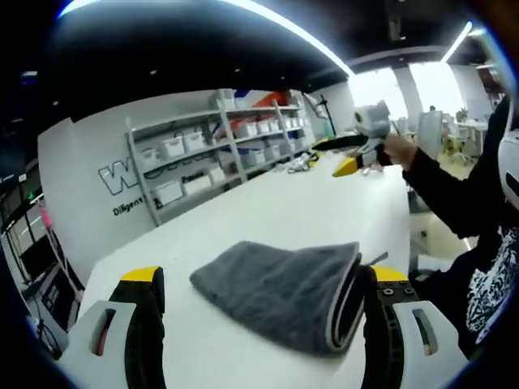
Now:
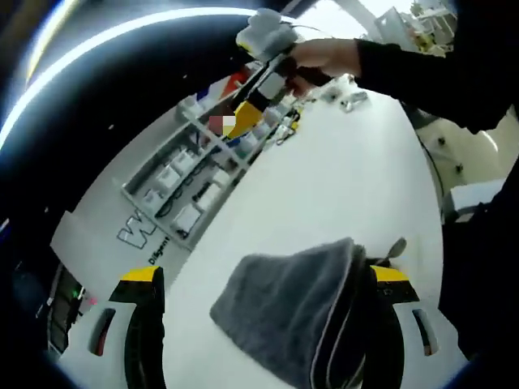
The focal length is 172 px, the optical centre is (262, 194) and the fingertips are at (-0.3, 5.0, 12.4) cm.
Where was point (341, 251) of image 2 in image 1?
[349, 248]
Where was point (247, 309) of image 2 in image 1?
[243, 279]
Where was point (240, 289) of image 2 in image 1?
[236, 263]
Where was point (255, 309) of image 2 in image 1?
[253, 280]
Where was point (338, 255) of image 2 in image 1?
[347, 251]
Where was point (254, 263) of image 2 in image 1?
[255, 247]
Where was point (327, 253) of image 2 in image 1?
[335, 250]
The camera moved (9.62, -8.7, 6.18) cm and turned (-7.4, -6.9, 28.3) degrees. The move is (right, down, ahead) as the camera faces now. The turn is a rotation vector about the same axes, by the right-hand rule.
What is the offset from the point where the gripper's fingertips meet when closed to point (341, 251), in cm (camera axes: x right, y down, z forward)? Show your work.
Same point in image 1: (349, 248)
Lens distortion: too large to triangulate
Estimated depth: about 16.2 cm
Right of the camera: about 8.4 cm
Down from the camera: about 6.1 cm
From the fingertips = (right, down, depth) - fingertips = (8.4, 6.1, 16.2) - (-0.3, 5.0, 12.4) = (8.7, 1.1, 3.8) cm
Between the fingers? no
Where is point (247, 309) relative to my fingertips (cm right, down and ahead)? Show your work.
Same point in image 1: (243, 279)
Lens distortion: too large to triangulate
Estimated depth: about 24.6 cm
Right of the camera: about -2.5 cm
Down from the camera: about 19.7 cm
From the fingertips = (right, down, depth) - fingertips = (-2.5, 19.7, 24.6) - (-0.3, 5.0, 12.4) = (-2.2, 14.7, 12.2) cm
Between the fingers? no
